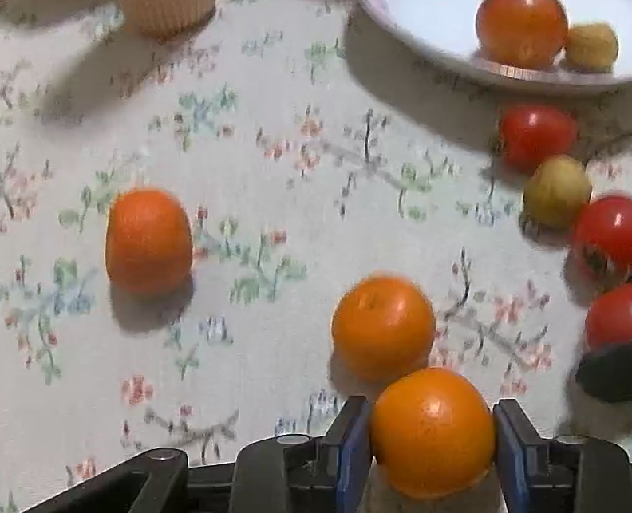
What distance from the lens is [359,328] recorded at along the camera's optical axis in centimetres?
17.0

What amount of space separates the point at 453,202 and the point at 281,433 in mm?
109

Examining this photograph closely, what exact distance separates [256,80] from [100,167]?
3.32 inches

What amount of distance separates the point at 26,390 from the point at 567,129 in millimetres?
228

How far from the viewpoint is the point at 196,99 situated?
0.904 ft

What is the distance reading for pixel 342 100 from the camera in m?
0.263

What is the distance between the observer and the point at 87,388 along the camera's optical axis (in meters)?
0.194

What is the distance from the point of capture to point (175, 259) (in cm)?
19.7

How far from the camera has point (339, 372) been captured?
19.0 centimetres

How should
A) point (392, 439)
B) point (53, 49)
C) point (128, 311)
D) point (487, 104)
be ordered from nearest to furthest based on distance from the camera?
point (392, 439), point (128, 311), point (487, 104), point (53, 49)

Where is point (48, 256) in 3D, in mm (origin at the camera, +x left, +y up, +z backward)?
(111, 1, -228)

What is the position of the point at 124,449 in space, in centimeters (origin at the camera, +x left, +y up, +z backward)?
(6.4, -6.1, -18.0)

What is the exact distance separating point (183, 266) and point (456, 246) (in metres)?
0.097

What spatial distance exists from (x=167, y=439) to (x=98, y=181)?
122mm

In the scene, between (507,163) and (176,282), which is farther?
(507,163)

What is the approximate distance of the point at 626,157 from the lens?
230 millimetres

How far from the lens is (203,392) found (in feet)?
0.623

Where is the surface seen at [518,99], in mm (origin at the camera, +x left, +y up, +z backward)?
(-90, 73, -255)

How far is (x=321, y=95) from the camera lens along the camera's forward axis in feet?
0.879

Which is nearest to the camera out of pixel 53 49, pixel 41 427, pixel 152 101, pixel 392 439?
pixel 392 439

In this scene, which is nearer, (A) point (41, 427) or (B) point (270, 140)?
(A) point (41, 427)

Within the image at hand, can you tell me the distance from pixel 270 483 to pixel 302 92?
0.212m
